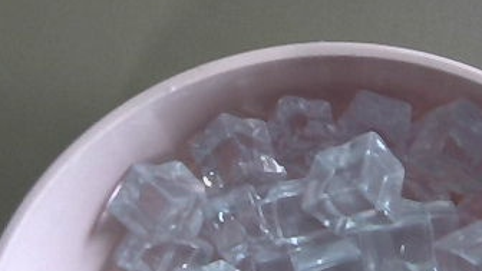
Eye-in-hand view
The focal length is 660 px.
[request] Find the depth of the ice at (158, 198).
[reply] 21.5 cm or so.
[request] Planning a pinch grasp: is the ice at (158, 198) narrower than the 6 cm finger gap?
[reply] yes
